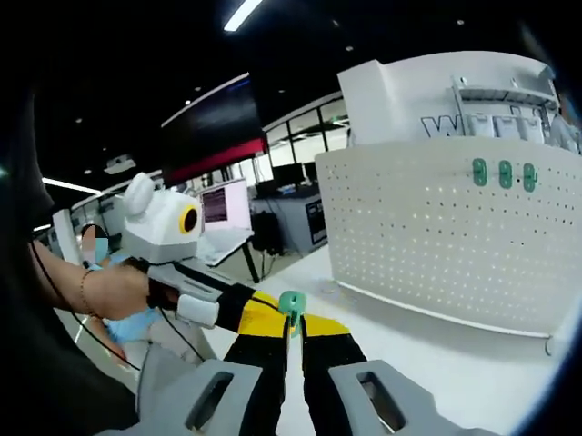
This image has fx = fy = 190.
Prompt: What distance separates pixel (396, 354) from the white perforated mounting plate near (436, 236)?
Response: 24 cm

Prompt: For this image, determine the depth of pixel (242, 323).
Response: 13 cm

Prompt: Depth of the white perforated mounting plate near (436, 236) from the viewer?
Response: 29 cm

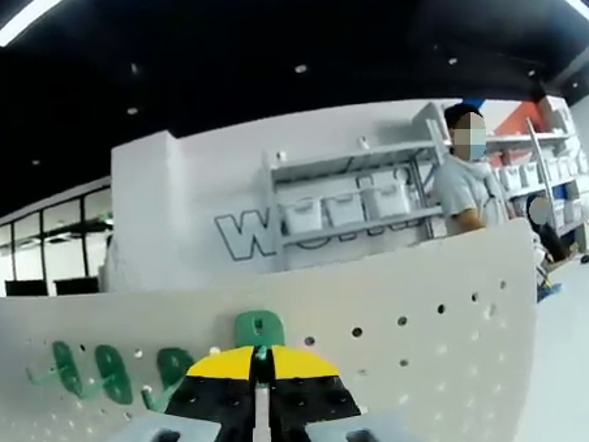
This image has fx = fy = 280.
Prompt: What distance separates the pegboard near (426, 351) from the green hook near (259, 327)?
Response: 10 cm

Prompt: For this image, determine the depth of the pegboard near (426, 351).
Response: 14 cm

Prompt: Depth of the green hook near (259, 327) from the viewer?
Response: 13 cm

